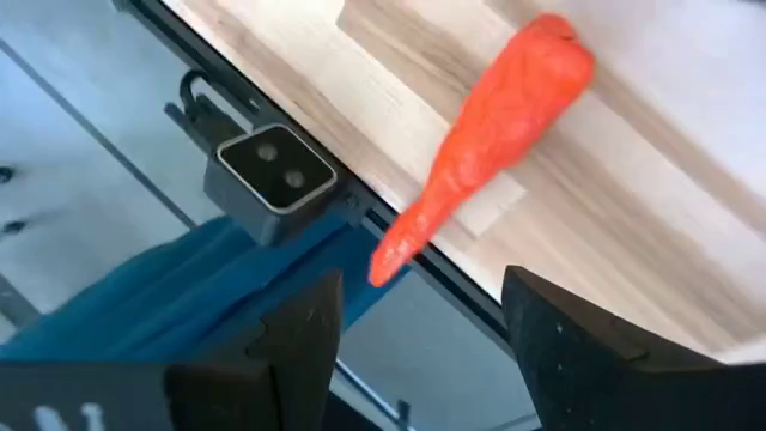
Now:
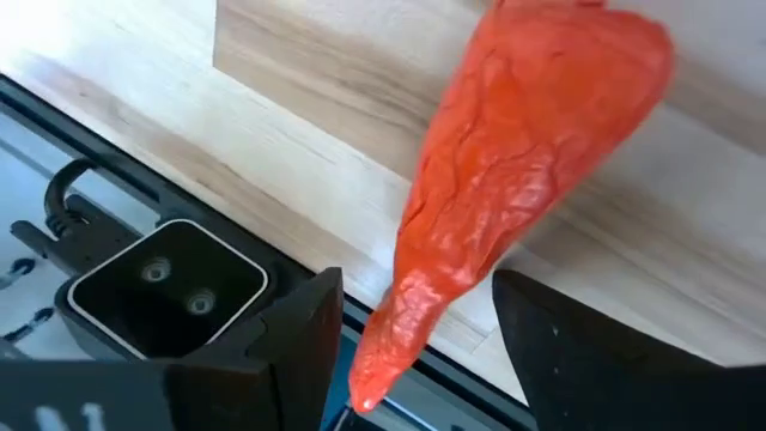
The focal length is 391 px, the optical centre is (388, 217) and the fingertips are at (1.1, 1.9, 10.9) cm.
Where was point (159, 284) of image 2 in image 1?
[269, 162]
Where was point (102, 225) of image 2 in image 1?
[220, 119]
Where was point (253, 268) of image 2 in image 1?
[327, 167]
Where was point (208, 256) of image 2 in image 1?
[299, 153]
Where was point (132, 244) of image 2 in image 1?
[247, 134]
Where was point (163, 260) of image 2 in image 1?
[272, 147]
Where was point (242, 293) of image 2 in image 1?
[319, 180]
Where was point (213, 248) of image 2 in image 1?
[302, 148]
